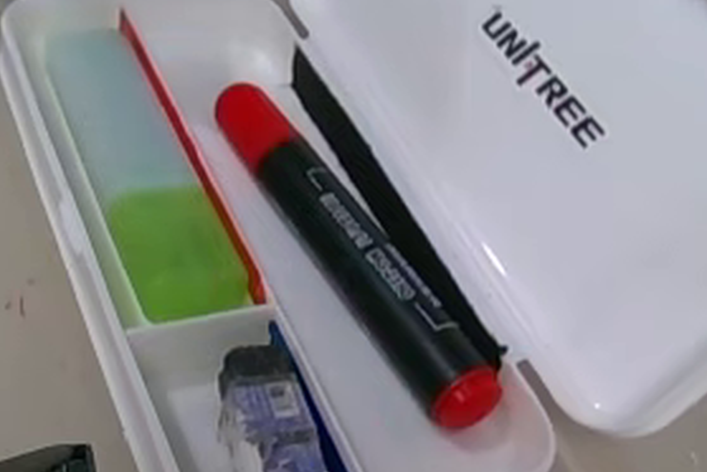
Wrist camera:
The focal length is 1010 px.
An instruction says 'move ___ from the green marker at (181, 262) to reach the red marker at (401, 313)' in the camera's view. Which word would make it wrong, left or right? left
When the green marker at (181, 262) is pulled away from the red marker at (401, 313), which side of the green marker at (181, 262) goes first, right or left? left
